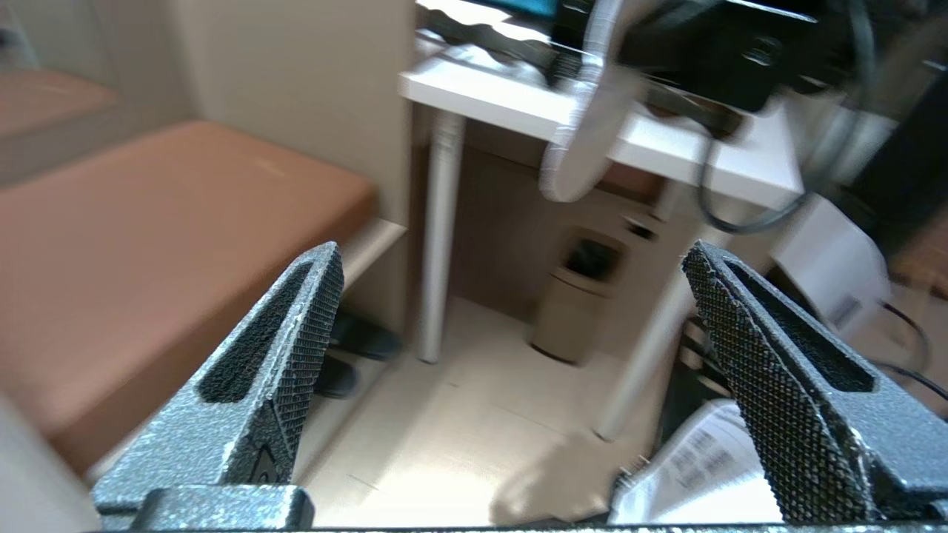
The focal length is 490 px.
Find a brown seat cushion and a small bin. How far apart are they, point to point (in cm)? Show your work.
Brown seat cushion: pixel (156, 232), depth ≈ 70.6 cm
Small bin: pixel (583, 276), depth ≈ 111.0 cm
Difference in the image plane ≈ 72.0 cm
Depth difference = 111.0 - 70.6 = 40.4 cm
Total distance = sqrt(difference in the image plane^2 + depth difference^2) = sqrt(72.0^2 + 40.4^2) = 82.6 cm
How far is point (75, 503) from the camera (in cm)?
35.6
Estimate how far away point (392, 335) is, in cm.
115.9
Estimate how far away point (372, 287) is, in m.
1.098
